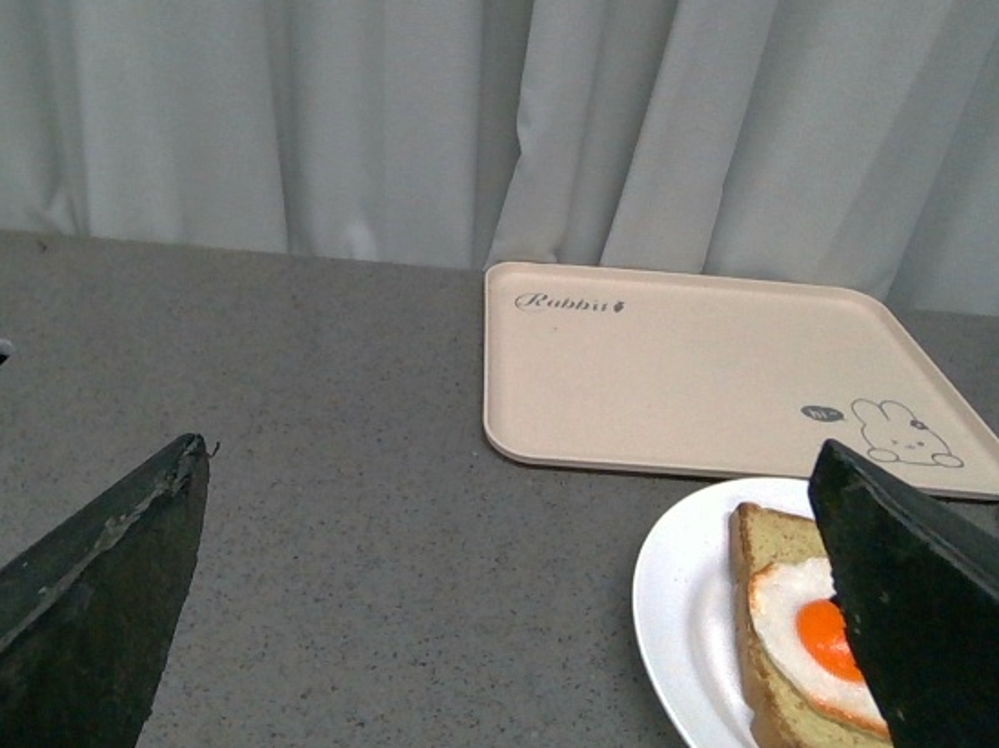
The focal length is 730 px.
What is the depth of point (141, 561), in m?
0.079
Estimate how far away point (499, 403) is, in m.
0.538
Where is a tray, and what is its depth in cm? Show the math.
Position in the image: (621, 370)
Opposite edges: (487, 360), (959, 395)
Size in the image = sqrt((959 - 487)^2 + (395 - 360)^2) = 473 px
Physical size: about 38.1 cm
Distance = focal length * physical size / size in the image = 730 * 38.1 / 473 = 58.8 cm
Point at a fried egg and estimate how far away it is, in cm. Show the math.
Position in the image: (797, 625)
Opposite edges: (780, 563), (834, 715)
Size in the image = sqrt((834 - 780)^2 + (715 - 563)^2) = 161 px
Physical size: about 7.5 cm
Distance = focal length * physical size / size in the image = 730 * 7.5 / 161 = 34.0 cm
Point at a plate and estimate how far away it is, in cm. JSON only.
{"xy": [681, 590], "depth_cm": 38.6}
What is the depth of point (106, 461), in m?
0.469
